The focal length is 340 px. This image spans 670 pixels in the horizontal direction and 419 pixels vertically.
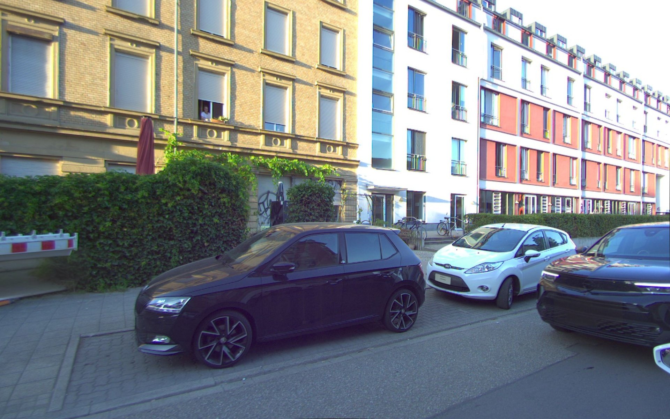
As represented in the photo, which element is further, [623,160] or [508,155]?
[623,160]

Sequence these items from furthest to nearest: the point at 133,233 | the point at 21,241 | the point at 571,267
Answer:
the point at 133,233 > the point at 21,241 > the point at 571,267

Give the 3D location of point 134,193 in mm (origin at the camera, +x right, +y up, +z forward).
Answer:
(-4105, 364, 6948)

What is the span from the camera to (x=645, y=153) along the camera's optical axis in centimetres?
4102

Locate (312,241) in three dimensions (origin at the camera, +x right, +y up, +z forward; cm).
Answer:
(-38, -42, 520)

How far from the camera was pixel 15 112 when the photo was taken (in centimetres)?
1122

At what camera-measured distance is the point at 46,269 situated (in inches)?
240

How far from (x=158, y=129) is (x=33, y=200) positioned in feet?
26.3

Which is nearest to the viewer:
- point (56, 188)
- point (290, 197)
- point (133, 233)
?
point (56, 188)

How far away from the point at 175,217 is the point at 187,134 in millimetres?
7819

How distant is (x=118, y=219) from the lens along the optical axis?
677cm

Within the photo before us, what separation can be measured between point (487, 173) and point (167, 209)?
22.7m

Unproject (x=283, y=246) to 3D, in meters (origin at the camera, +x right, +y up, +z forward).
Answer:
(-0.64, -0.39, 4.09)

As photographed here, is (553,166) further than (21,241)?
Yes

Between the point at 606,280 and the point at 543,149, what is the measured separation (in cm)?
2883

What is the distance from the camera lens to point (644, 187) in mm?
40976

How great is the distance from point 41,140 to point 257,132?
24.8 ft

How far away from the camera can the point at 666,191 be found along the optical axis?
149 ft

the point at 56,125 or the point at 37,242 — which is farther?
the point at 56,125

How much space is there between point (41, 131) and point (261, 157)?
7.58m

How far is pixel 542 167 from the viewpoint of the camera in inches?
1129

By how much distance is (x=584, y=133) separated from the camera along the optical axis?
108 ft

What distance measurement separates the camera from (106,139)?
12565 mm
